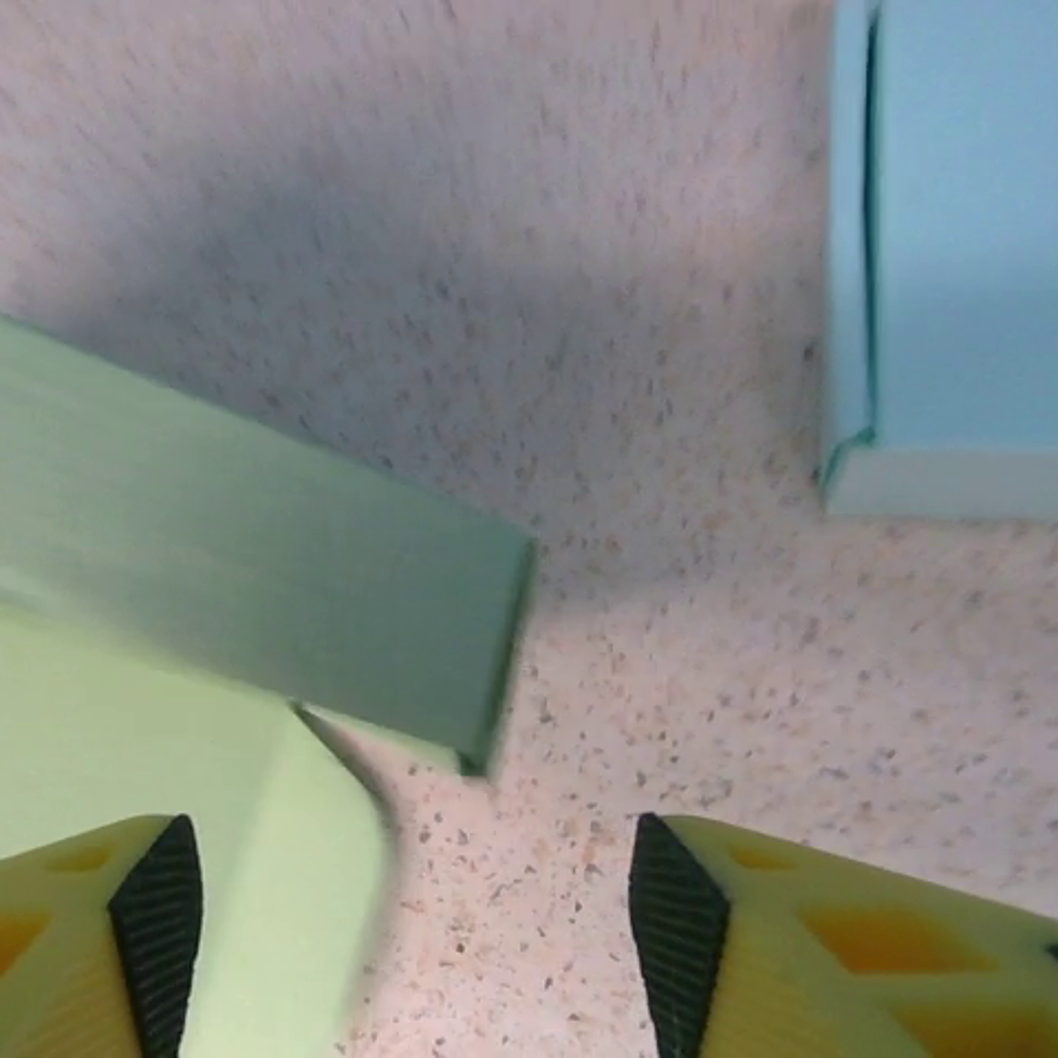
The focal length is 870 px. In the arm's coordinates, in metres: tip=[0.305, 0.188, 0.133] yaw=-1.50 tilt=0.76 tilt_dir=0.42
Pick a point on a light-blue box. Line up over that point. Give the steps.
Light-blue box: pixel (964, 243)
Going straight down, the gripper lands at: (572, 802)
Gap right in the picture ≈ 0.088 m
Gap up in the picture ≈ 0.106 m
Picture right, in the arm's axes = (cos(yaw), sin(yaw)) = (cos(-1.50), sin(-1.50)) = (0.071, -0.997)
Picture up, in the arm's axes = (-sin(yaw), cos(yaw)) = (0.997, 0.071)
Move = gap right * picture right + gap up * picture up = 0.088 * (0.071, -0.997) + 0.106 * (0.997, 0.071) = (0.112, -0.080) m
Target = tip + move = (0.305, 0.188) + (0.112, -0.080) = (0.417, 0.108) m
Length of the move = sqrt(0.112^2 + (-0.080)^2) = 0.138 m
Lined up already (within 0.02 m)? 0.138 >= 0.02, so no
